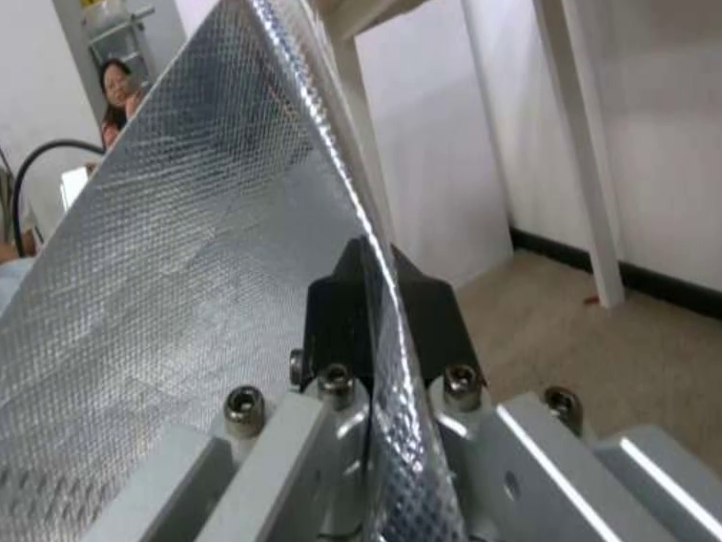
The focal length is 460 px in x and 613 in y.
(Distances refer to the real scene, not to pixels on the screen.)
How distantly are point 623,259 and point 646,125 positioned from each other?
28.0 cm

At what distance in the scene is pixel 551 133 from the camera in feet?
4.173

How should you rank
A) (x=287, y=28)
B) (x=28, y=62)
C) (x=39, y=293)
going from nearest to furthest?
(x=287, y=28), (x=39, y=293), (x=28, y=62)

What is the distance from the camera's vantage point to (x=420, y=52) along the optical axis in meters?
1.379

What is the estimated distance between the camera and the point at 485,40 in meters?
1.403

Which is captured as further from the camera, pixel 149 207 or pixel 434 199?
pixel 434 199

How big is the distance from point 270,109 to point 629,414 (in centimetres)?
92.5

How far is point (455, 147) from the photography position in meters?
1.464

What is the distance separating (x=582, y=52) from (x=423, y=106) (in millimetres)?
463

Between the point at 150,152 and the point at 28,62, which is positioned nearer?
the point at 150,152

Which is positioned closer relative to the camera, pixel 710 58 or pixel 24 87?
pixel 710 58

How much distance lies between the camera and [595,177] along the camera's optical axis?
3.552 ft

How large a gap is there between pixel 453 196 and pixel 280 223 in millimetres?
1374

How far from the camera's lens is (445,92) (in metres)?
1.424

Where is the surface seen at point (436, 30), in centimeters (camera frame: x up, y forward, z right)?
(54.0, 138.0, 22.4)

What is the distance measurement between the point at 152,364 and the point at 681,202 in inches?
43.03

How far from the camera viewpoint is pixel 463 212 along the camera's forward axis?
1.509 m

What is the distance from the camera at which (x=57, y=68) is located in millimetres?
3031

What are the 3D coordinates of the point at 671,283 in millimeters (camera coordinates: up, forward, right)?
(-20, 1057, 683)

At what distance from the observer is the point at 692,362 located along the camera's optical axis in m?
0.924

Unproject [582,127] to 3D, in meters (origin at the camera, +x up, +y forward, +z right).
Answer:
(0.241, 1.053, 0.492)

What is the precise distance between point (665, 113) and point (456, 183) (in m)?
0.625

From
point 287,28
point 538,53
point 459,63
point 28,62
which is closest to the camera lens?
point 287,28
